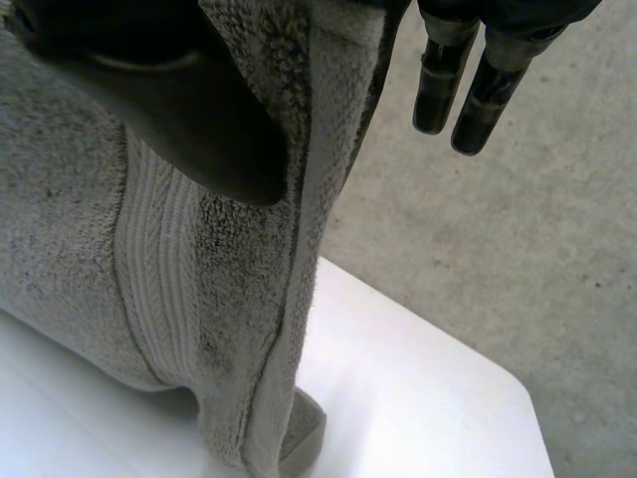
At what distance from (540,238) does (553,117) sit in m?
0.20

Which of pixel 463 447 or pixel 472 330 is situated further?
pixel 472 330

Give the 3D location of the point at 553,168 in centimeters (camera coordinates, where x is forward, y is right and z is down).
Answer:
(62.4, 38.3, -10.7)

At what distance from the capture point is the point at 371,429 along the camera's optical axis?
473 mm

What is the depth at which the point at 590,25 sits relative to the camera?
22.58 inches

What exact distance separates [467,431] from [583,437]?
1.074 ft

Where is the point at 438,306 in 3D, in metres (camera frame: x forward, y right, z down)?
(0.728, 0.229, 0.131)

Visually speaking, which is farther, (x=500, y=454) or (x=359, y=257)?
(x=359, y=257)

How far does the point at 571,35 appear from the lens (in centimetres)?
58.3

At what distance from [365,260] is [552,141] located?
1.215 ft

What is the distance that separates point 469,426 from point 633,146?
18.89 inches

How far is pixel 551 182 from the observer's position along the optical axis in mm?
629

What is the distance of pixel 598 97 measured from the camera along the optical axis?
0.59 m

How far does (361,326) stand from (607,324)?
40.6 centimetres

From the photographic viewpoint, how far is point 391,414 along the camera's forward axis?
1.656 feet

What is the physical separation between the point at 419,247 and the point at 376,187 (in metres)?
0.14

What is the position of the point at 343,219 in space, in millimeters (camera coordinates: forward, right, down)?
(759, 56, -31)

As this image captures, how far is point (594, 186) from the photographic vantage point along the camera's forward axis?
2.001ft

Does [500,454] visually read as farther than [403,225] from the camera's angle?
No

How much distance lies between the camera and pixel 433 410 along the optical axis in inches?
21.14

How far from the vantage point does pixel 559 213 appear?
24.93 inches
